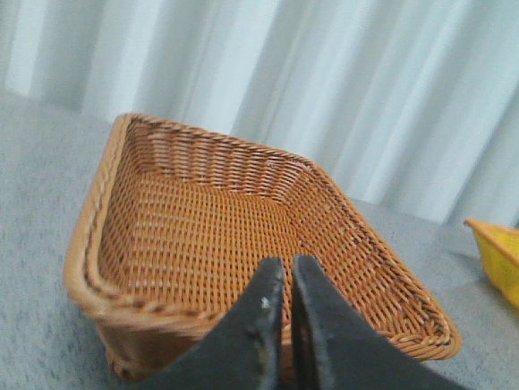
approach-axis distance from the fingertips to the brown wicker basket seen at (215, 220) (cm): 29
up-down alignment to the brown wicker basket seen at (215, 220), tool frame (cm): down 11
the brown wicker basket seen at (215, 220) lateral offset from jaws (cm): left 7
